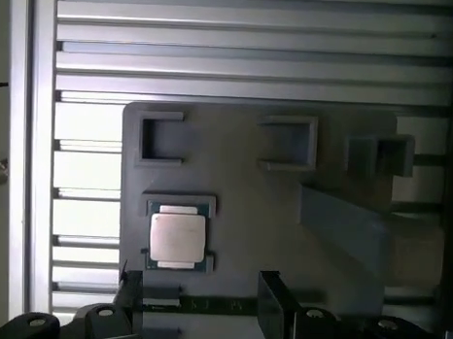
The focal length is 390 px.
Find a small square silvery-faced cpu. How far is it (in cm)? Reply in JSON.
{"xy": [177, 242], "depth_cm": 29.5}
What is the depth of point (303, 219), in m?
0.299
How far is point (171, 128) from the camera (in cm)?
30.4
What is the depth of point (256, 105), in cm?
30.6
